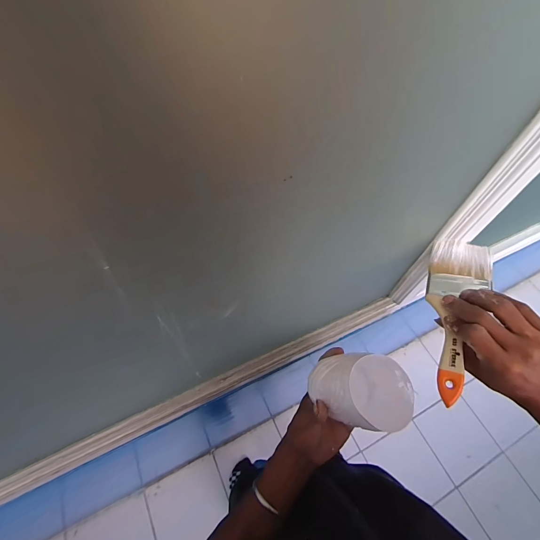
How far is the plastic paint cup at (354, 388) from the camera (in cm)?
39.2
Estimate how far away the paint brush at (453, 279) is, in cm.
36.5
